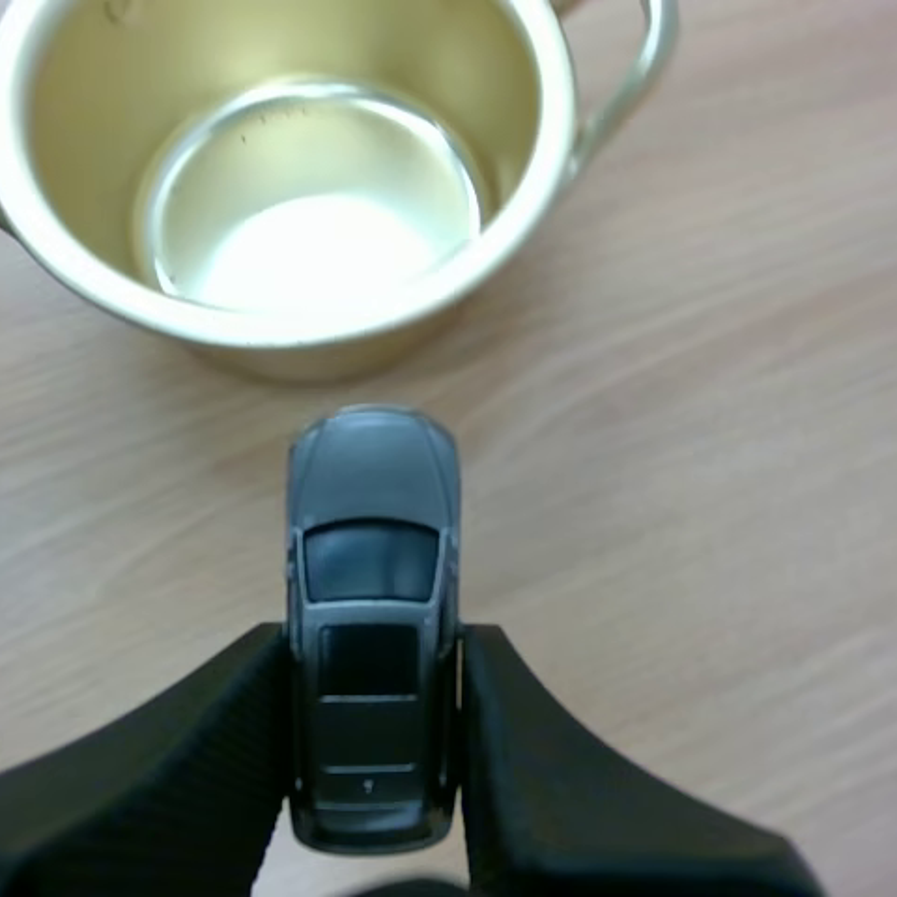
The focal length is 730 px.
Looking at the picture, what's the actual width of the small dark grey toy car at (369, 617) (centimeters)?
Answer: 2.5 centimeters
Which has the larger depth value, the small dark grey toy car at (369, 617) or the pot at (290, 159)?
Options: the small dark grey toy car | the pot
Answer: the pot
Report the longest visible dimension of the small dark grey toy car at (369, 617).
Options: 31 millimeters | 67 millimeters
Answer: 67 millimeters
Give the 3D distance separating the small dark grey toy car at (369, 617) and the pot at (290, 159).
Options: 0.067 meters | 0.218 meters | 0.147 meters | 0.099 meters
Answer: 0.218 meters
